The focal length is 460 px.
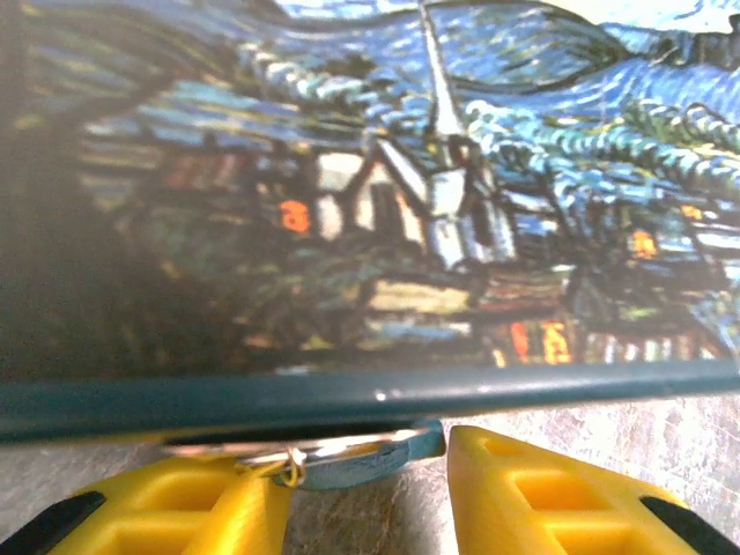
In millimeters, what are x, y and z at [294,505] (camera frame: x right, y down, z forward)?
(-15, 48, 95)

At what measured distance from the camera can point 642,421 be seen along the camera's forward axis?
0.13m

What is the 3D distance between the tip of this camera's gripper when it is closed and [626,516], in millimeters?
48

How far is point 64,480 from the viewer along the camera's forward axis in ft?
0.28

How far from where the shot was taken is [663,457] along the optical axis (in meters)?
0.13

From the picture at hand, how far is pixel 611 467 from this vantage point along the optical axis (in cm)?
12.3

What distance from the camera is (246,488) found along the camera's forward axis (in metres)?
0.07

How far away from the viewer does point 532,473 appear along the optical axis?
71mm

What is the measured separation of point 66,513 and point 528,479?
2.60 inches

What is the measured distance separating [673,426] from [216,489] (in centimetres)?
13.2

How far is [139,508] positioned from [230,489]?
0.039ft

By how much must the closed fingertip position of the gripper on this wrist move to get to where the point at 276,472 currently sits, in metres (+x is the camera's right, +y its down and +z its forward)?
(-0.014, -0.005, -0.025)

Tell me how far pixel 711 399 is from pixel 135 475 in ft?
0.53

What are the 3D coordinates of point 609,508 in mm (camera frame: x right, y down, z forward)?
(33, 31, 61)

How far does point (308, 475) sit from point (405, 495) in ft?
0.13

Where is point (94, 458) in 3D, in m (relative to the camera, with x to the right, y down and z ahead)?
(-0.052, 0.035, 0.087)

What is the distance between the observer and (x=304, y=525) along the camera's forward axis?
0.309ft

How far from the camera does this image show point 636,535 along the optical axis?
56 mm

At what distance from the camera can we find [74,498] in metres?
0.06

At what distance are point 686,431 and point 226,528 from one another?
0.14 m
